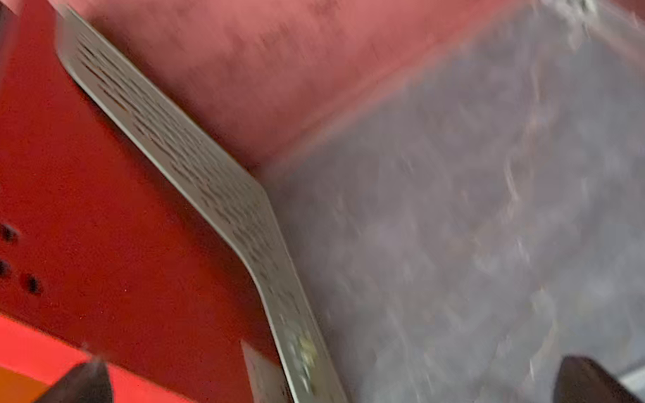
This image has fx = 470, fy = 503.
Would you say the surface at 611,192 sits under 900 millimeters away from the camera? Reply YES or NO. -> YES.
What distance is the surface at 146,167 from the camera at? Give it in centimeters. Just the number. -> 35.8
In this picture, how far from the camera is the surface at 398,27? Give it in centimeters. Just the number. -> 51.2
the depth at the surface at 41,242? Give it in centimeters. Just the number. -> 21.5
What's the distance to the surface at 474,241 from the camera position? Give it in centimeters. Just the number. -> 40.7
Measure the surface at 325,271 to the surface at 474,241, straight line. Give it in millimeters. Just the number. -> 140
